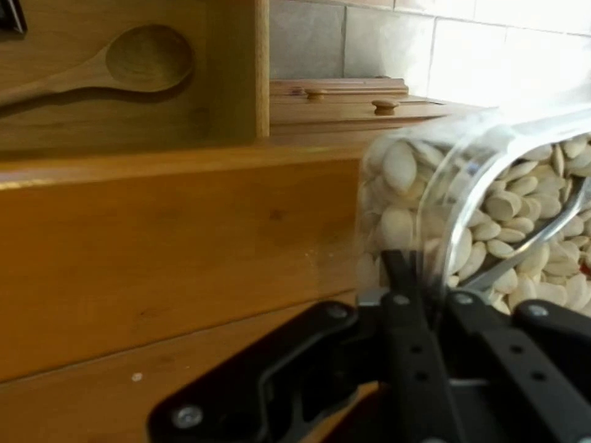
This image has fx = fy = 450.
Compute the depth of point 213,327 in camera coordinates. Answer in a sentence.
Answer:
I'd say 21.4cm.
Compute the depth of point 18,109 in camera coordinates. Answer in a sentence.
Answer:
I'd say 37.2cm.
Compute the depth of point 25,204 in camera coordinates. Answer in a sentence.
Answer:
I'd say 16.1cm.
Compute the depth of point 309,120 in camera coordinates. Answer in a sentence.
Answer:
I'd say 65.1cm.
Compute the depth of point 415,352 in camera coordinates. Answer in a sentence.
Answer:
I'd say 9.5cm.
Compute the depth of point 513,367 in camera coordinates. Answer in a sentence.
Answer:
I'd say 8.9cm.
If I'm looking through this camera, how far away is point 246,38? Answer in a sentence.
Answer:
The depth is 33.6cm.
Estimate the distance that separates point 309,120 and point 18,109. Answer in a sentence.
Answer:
It comes to 37.1cm.
